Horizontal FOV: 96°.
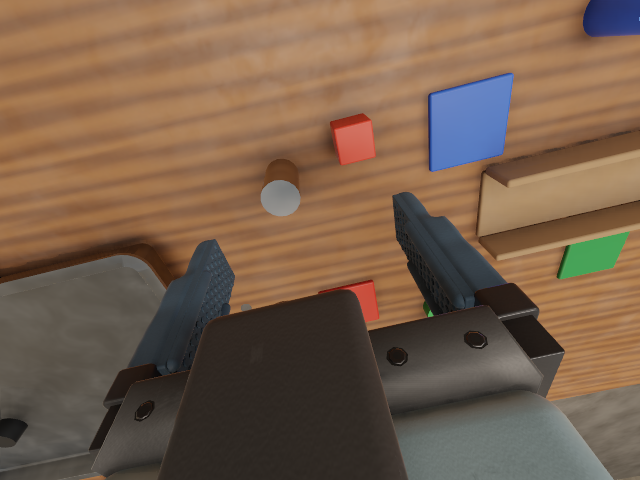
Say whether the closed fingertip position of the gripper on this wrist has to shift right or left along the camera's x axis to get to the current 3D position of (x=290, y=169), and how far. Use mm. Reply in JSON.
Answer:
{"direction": "left", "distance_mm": 23}

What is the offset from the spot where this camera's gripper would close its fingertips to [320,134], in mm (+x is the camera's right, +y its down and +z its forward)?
(7, -106, 132)

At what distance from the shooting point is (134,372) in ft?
0.29

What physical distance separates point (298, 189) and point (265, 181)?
32 mm

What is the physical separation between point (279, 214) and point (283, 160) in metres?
0.06

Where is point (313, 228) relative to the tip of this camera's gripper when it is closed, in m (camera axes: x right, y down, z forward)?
(-0.002, -0.013, 0.192)

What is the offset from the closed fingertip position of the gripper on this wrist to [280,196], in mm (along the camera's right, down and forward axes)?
(-29, -38, 101)

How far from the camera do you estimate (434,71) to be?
268 millimetres

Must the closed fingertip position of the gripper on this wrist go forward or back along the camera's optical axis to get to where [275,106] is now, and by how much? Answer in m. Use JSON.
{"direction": "forward", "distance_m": 0.114}

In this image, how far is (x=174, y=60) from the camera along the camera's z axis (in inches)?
9.70

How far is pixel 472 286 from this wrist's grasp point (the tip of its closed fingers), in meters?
0.09

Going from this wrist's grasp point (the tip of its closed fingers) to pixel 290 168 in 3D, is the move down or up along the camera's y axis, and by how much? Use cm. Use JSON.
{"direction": "up", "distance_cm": 7.0}

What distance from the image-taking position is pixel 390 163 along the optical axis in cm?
31.3

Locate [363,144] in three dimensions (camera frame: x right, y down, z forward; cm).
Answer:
(4.0, -8.8, 26.4)

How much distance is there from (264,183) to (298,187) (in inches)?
1.22

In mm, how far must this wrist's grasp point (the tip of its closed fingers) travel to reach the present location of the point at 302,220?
186

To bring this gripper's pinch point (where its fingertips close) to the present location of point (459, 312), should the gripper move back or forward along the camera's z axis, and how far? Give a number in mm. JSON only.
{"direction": "back", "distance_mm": 87}

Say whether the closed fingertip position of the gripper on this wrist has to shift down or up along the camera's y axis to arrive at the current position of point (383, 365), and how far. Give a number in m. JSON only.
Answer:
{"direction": "down", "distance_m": 0.029}

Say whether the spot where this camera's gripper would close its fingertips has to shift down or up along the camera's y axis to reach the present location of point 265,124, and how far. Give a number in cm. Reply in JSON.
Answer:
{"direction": "up", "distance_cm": 11.2}

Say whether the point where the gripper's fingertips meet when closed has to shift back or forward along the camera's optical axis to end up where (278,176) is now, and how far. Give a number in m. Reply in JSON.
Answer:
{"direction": "forward", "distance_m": 0.100}
